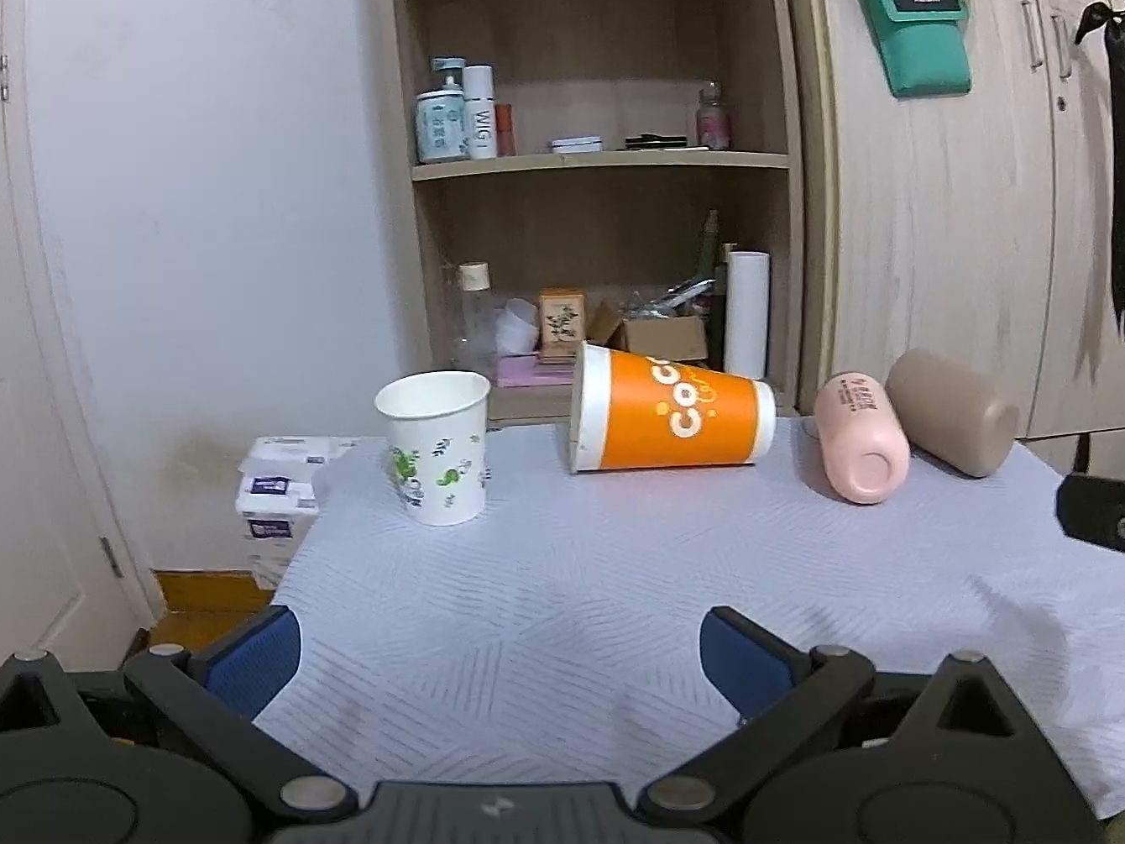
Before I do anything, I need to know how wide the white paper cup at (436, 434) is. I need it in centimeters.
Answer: 5.5
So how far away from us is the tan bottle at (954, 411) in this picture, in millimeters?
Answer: 366
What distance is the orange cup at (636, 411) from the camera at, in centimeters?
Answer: 38.9
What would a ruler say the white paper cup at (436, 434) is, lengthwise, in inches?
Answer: 3.9
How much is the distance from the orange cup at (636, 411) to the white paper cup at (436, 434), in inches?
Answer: 5.1
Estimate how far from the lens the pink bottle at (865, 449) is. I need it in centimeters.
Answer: 33.9
